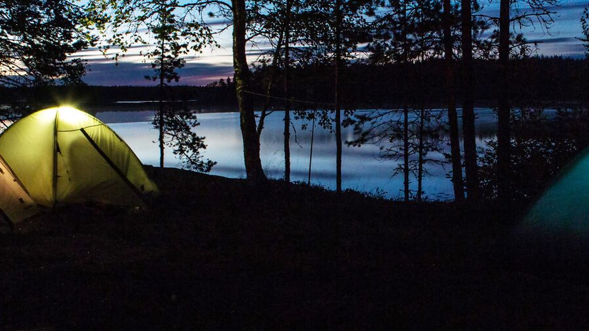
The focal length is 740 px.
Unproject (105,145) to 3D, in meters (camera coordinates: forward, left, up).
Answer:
(13.16, 3.25, 0.36)

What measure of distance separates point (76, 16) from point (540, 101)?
526 inches

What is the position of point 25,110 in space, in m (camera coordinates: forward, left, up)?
(25.50, 8.91, 1.88)

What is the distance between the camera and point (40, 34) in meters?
22.9

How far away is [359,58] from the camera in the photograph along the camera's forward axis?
21225 millimetres

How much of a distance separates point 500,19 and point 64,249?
33.9ft

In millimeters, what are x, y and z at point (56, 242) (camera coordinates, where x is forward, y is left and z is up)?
(10602, 3255, -1037)

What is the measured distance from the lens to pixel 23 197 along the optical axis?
11928 millimetres

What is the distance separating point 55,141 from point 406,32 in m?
9.23

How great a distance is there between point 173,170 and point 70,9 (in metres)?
6.16

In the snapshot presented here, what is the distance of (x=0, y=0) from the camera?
70.3 ft

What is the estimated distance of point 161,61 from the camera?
1542 inches

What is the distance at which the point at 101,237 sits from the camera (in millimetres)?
10941

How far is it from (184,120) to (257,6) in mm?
23398

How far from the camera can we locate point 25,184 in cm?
1293

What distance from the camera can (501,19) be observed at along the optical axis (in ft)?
51.3

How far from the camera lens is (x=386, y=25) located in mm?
19305
